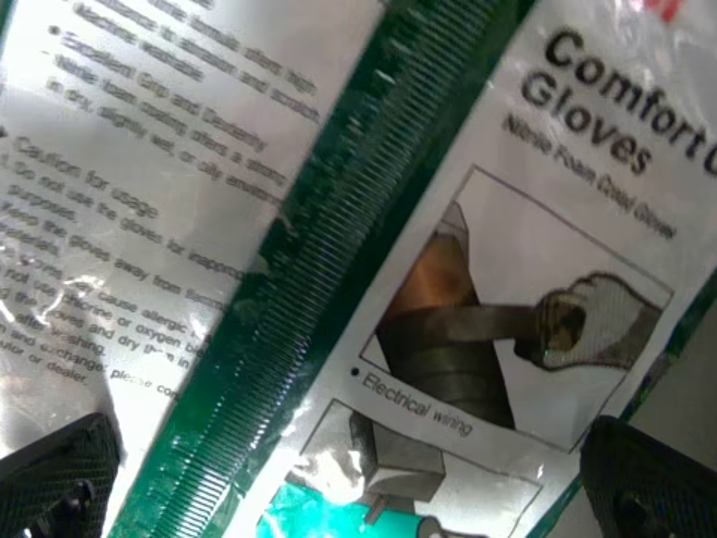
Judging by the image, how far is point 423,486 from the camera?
105 millimetres

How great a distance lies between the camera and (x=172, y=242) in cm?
8.8

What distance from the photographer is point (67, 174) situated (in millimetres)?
84

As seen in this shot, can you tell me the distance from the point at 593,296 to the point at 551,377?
19 millimetres

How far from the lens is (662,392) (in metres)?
0.107

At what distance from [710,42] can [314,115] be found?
2.82 inches

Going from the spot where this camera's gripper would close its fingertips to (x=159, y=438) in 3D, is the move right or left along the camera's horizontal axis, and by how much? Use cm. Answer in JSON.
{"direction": "left", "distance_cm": 3.7}

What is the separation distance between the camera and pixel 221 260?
0.090 metres

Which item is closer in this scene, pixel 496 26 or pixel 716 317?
pixel 496 26

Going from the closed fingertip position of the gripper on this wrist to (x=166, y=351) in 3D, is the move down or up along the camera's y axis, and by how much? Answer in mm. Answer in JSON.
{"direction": "up", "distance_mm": 18}

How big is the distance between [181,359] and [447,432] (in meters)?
0.056

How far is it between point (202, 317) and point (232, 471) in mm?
34

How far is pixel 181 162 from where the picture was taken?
85 millimetres

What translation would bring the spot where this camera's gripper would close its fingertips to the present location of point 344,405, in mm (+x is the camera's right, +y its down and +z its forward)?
(1, -6, 3)

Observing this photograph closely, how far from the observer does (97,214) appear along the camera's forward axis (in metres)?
0.086

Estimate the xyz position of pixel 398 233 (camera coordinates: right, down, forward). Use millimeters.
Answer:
(7, -7, 91)

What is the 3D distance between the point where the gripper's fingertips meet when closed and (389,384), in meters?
0.015

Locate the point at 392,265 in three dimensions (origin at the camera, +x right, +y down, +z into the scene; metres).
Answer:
(0.006, -0.001, 0.092)

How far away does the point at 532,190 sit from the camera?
9.1cm

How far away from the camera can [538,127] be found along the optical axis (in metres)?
0.088

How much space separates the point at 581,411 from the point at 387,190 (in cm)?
6.3

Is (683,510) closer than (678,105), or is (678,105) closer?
(683,510)

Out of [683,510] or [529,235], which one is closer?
[683,510]

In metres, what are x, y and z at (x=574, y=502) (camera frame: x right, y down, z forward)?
(0.049, 0.053, 0.111)
